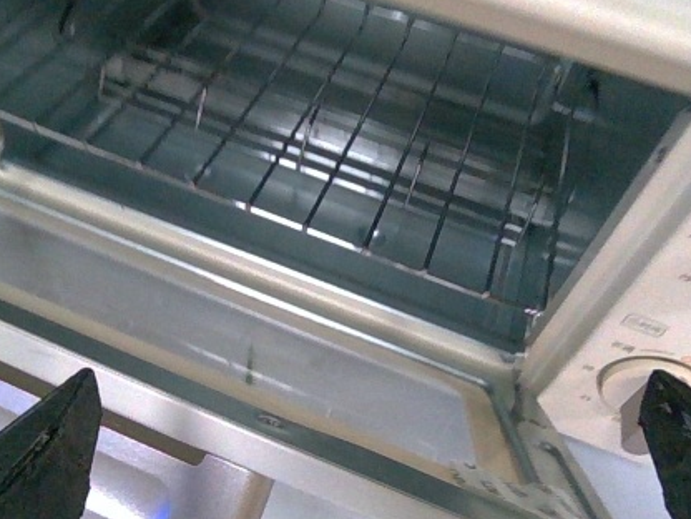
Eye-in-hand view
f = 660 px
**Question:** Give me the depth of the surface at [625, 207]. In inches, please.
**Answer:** Approx. 7.9 inches

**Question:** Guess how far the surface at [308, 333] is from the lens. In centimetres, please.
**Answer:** Approx. 29.6 centimetres

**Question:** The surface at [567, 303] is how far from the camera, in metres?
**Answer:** Approx. 0.235 metres

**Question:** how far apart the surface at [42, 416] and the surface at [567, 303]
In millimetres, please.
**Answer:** Approx. 191 millimetres

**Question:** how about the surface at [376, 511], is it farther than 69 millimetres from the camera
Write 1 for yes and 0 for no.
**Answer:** 1

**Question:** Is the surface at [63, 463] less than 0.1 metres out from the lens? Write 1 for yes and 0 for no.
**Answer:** 1

